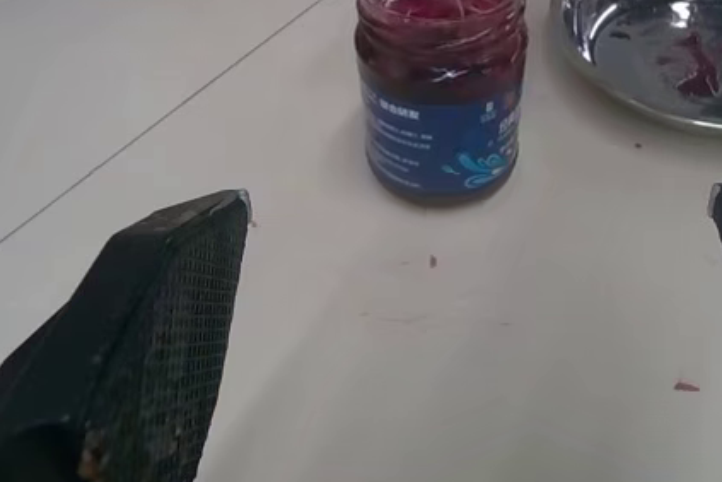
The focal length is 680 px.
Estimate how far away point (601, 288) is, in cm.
22.2
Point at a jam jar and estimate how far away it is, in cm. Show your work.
Pixel: (439, 72)
Opposite edges: (361, 72), (523, 72)
Apparent size = 523 - 361 = 162 px
True size ≈ 5.4 cm
Depth = focal length · true size / apparent size = 680 · 5.4 / 162 = 22.7 cm
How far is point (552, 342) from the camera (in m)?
0.207
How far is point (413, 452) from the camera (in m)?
0.185
